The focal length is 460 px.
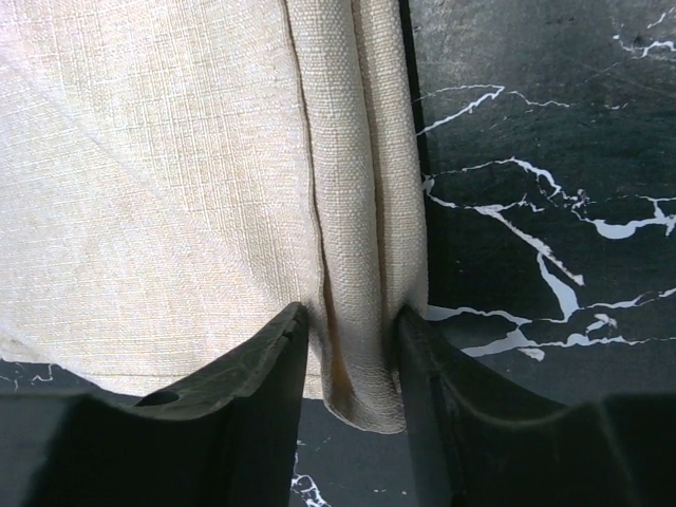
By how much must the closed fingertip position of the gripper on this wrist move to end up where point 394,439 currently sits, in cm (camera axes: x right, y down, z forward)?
(1.7, 5.3, 2.5)

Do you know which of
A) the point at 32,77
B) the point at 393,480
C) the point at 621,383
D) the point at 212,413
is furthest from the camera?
the point at 393,480

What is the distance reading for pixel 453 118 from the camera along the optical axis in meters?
0.122

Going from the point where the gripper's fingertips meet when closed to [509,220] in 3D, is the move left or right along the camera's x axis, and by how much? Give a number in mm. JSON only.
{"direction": "right", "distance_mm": 44}

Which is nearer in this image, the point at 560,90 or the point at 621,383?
the point at 560,90

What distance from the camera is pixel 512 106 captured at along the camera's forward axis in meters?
0.115

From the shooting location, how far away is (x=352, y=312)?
131 millimetres

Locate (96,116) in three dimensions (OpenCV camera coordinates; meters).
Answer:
(-0.081, -0.046, 0.157)

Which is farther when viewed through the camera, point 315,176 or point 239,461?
point 315,176

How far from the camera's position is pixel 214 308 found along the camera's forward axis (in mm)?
172

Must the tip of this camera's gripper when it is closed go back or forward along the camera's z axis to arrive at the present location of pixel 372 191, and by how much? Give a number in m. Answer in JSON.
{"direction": "back", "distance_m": 0.026}

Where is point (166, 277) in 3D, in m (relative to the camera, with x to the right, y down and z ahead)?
(-0.065, 0.009, 0.177)

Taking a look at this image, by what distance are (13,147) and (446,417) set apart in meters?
0.197

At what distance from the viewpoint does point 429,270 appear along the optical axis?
0.464ft

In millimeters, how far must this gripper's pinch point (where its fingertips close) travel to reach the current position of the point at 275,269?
28

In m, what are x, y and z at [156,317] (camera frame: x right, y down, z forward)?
(-0.072, 0.026, 0.185)

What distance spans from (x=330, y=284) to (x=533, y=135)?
68mm

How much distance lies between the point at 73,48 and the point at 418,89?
0.112 meters

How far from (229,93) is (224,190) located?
0.030 meters

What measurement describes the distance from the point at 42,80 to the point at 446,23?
13.6 centimetres

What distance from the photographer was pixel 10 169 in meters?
0.190

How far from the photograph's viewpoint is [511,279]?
13.2cm

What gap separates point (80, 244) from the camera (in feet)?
0.621

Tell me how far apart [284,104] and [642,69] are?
0.292 feet

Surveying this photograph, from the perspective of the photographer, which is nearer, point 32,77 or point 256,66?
point 256,66

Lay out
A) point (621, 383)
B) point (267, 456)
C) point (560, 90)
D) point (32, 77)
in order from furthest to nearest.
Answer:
1. point (32, 77)
2. point (621, 383)
3. point (560, 90)
4. point (267, 456)

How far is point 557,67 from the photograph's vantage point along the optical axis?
0.354ft
